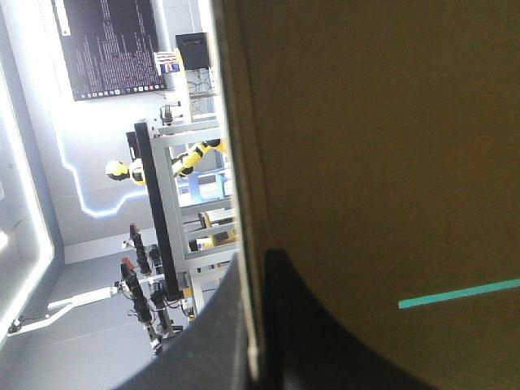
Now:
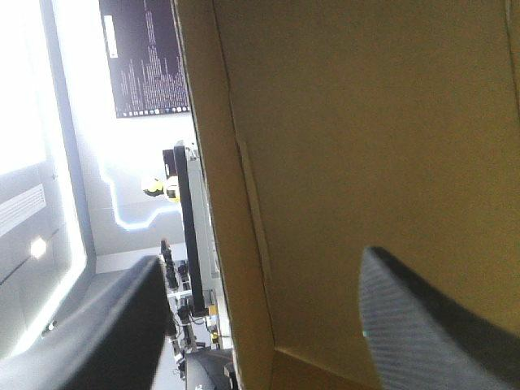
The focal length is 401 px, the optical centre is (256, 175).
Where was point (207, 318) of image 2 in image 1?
[183, 301]
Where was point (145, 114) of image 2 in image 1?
[104, 95]
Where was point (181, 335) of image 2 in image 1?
[156, 321]
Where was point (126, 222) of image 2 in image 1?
[93, 209]
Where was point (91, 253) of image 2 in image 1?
[58, 243]
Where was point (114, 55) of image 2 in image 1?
[67, 33]
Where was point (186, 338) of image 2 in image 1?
[162, 323]
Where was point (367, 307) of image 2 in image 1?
on the gripper
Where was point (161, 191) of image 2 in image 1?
[126, 174]
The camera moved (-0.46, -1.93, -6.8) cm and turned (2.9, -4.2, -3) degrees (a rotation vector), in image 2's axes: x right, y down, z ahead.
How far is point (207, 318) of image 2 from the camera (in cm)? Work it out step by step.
In image 1: (183, 301)
Lens distortion: small
Corrected for the turn = (183, 301) rotated by (-2.9, 4.2, 3) degrees = (205, 319)
Disparity in x = 205 − 207 = -2 px, too small to triangulate
Depth by eye ≈ 198.4 cm
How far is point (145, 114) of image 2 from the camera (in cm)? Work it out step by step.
In image 1: (104, 95)
Lens distortion: small
Corrected for the turn = (104, 95) rotated by (-2.9, 4.2, 3) degrees = (142, 111)
Disparity in x = 142 − 145 = -3 px, too small to triangulate
Depth by eye ≈ 484.7 cm
